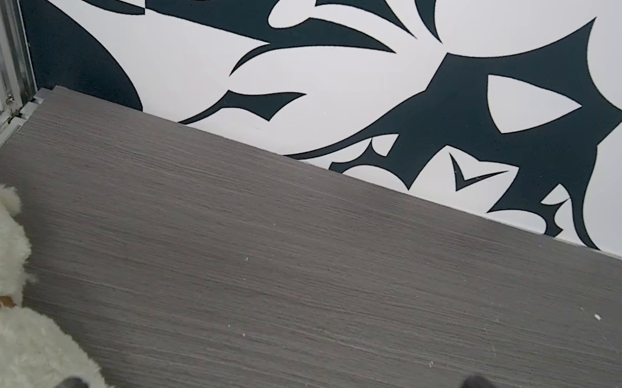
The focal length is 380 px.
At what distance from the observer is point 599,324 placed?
1.700 ft

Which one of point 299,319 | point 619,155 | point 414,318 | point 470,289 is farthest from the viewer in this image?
point 619,155

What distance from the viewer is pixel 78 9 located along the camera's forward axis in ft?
1.31

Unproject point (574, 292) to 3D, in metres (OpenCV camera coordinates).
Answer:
(0.330, 0.117, 0.538)

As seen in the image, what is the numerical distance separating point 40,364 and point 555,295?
0.56m

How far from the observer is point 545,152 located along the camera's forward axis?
20.89 inches

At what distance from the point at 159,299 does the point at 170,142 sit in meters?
0.20

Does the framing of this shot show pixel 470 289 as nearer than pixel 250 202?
No

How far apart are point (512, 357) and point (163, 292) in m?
0.36

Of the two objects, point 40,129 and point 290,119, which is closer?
point 40,129

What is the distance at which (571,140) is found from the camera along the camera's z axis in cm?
51.8

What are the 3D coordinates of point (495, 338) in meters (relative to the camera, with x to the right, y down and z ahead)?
(0.194, 0.145, 0.445)

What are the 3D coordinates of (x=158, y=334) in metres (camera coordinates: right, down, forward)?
(-0.131, 0.111, 0.314)

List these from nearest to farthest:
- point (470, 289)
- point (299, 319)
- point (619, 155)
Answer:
point (299, 319), point (470, 289), point (619, 155)

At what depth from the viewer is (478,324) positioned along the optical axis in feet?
1.47

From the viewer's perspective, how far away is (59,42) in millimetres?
425

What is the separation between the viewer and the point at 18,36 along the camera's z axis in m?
0.41

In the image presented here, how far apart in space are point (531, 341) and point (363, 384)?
219mm

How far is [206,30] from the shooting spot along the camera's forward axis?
1.378 ft

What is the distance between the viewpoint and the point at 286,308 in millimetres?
374

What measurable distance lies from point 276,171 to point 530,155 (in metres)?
0.33

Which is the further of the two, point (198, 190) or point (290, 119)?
point (290, 119)

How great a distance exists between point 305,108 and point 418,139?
15.2 centimetres
